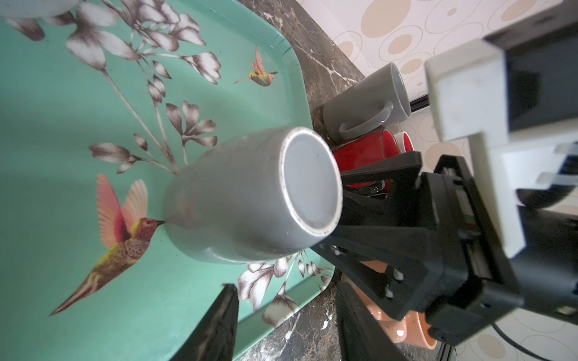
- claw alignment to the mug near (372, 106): Right by 125 mm, then up by 48 mm
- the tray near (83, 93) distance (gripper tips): 162 mm
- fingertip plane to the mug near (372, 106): 237 mm
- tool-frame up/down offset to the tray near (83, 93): Up by 77 mm
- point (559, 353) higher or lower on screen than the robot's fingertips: Lower
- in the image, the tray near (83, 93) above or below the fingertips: Above
